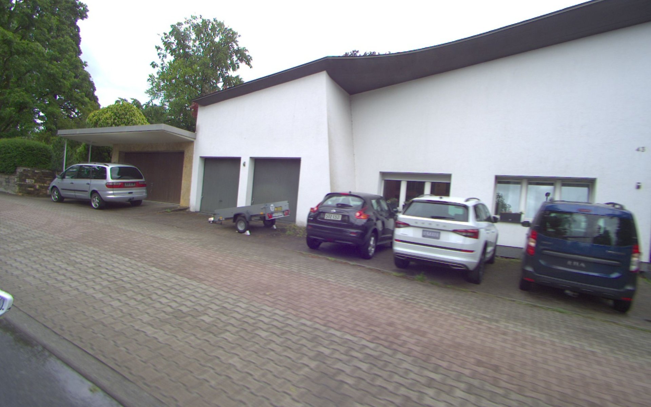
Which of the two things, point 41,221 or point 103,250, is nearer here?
point 103,250

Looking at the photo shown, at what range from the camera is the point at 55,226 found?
27.2 ft

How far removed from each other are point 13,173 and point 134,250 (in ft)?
48.0

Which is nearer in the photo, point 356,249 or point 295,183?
point 356,249

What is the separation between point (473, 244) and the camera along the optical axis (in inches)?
245

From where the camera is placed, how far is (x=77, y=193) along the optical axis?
1352 centimetres

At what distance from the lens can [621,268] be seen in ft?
18.0

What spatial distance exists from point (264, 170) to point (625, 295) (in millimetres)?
10631

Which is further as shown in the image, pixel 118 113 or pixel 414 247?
pixel 118 113

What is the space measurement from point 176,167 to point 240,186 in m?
4.21

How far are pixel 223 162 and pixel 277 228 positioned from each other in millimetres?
4462

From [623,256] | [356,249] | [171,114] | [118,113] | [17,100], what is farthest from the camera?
[171,114]

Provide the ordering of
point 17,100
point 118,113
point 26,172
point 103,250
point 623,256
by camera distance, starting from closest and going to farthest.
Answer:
point 623,256, point 103,250, point 26,172, point 118,113, point 17,100

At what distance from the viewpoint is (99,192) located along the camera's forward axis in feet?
42.4

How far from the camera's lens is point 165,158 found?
15.5 m

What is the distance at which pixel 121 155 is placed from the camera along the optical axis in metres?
16.9

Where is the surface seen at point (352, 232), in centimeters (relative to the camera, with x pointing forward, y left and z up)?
(737, -56, -43)

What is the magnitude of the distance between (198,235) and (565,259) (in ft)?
27.2

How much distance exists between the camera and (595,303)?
6.16 meters

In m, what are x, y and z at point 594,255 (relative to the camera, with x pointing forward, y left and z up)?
(5.60, -4.48, -0.68)

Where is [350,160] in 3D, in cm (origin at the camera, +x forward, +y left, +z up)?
(1237, -85, 185)

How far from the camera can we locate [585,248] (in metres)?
5.67

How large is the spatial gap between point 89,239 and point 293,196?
6327 millimetres
